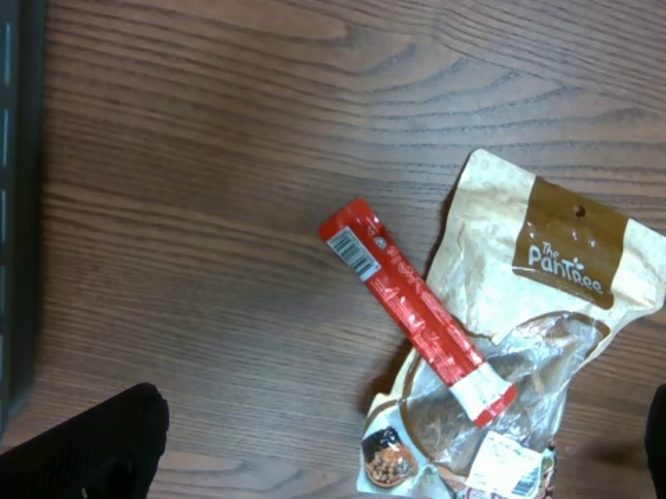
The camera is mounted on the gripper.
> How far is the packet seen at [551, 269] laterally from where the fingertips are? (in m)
Right 0.088 metres
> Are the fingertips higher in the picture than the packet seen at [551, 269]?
No
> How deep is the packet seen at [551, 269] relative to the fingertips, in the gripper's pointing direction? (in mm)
159 millimetres
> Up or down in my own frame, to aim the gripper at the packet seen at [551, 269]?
Down
